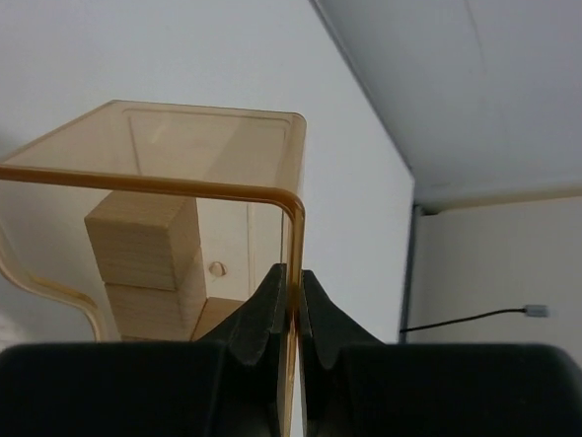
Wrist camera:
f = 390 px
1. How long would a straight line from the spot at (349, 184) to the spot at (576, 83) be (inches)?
14.7 in
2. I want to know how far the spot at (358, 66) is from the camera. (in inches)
23.5 in
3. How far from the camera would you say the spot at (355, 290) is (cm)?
46.6 cm
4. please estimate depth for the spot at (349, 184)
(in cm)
47.6 cm
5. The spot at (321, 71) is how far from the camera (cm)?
44.2 cm
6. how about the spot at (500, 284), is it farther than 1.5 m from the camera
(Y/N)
N
